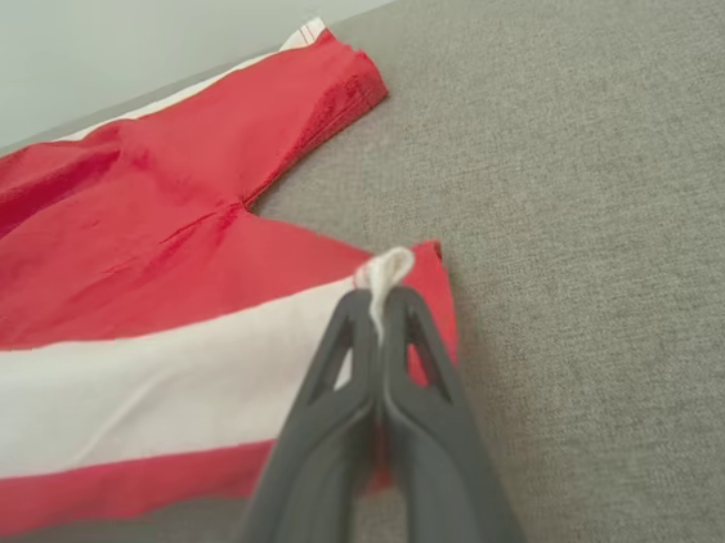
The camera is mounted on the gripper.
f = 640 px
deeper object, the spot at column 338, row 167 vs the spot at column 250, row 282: the spot at column 338, row 167
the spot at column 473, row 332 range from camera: 19.4 cm
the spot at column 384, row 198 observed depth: 25.5 cm
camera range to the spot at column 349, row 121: 30.8 cm
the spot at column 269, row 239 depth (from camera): 25.3 cm
